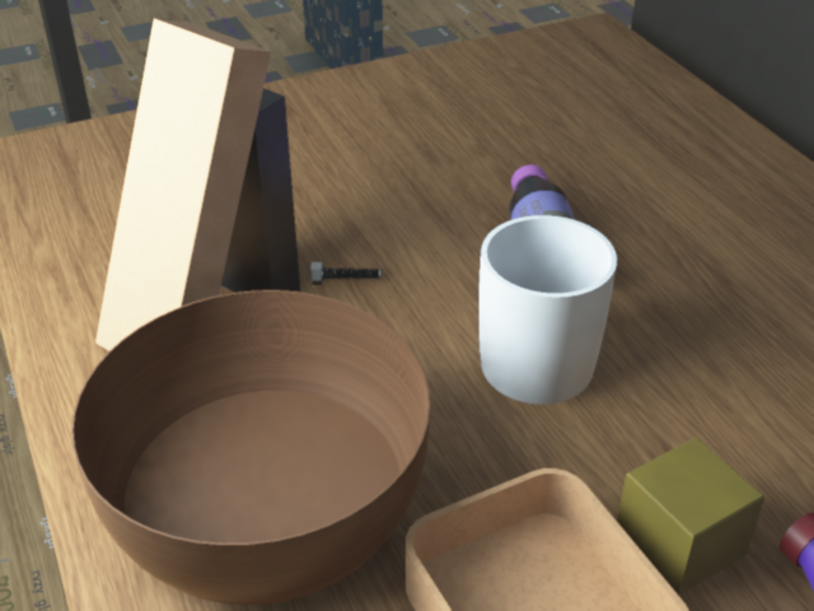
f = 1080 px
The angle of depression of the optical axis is 40 degrees.
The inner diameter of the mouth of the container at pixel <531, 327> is 8 centimetres.
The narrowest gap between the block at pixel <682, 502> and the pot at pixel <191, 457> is 12 centimetres.
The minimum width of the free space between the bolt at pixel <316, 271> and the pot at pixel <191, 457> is 11 centimetres.
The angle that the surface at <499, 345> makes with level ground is 87 degrees.
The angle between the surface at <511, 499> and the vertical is 0 degrees.
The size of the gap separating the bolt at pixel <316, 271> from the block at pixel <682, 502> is 28 centimetres.
